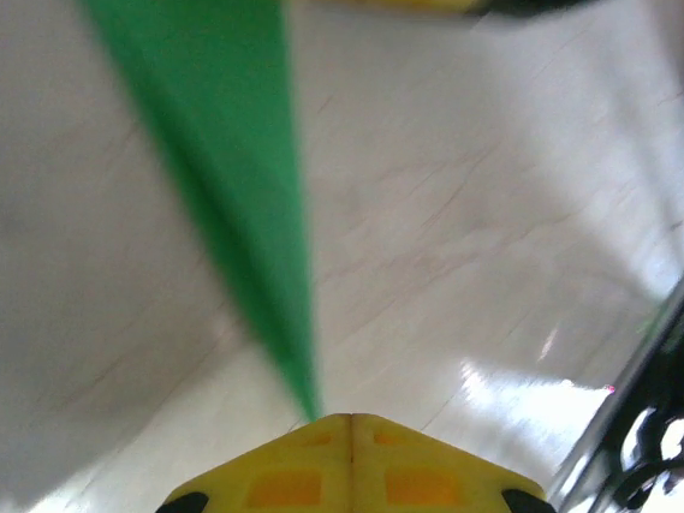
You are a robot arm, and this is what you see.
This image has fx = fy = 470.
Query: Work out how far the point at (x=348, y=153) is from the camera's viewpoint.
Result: around 125mm
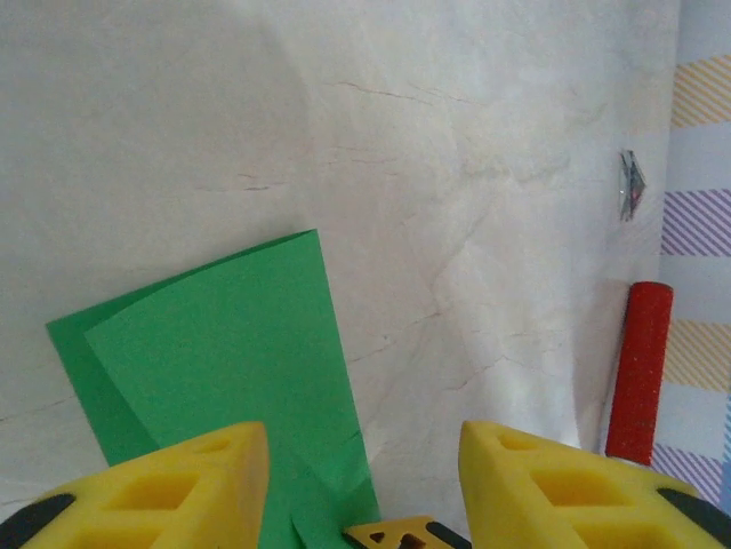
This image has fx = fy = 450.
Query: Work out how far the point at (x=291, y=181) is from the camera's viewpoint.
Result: around 174mm
